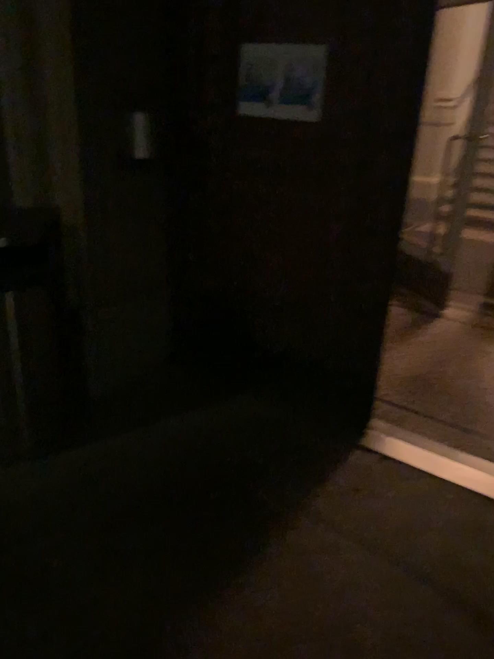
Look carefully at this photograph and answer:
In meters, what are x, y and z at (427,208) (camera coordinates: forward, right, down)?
(3.98, 1.31, -0.82)

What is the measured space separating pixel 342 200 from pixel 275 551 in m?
1.44

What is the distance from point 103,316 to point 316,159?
52.3 inches

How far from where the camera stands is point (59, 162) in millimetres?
2432

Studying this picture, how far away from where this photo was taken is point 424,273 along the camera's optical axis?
4121mm

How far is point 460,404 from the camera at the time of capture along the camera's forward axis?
3045 millimetres

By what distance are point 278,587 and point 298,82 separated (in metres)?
1.97

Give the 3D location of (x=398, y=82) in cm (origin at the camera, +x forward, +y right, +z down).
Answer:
(208, 58, -91)

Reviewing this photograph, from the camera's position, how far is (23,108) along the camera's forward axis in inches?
93.2

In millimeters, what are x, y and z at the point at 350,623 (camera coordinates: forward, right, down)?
(1745, 330, 955)

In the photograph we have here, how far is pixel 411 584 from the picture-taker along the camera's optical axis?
189 centimetres

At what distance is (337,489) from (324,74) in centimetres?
172

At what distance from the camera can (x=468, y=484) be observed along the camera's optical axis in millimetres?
2355

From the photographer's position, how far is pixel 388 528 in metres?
2.12

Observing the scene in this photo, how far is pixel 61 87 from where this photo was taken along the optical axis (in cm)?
232

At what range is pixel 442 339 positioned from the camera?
12.5 ft
